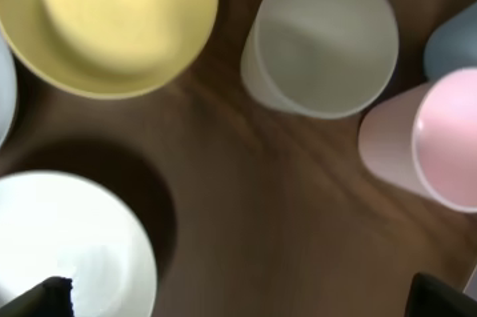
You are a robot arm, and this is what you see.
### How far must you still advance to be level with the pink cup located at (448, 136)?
0.188 m

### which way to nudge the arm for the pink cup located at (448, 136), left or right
right

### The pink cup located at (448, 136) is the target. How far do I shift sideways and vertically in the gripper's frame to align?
right by 0.143 m, then down by 0.048 m

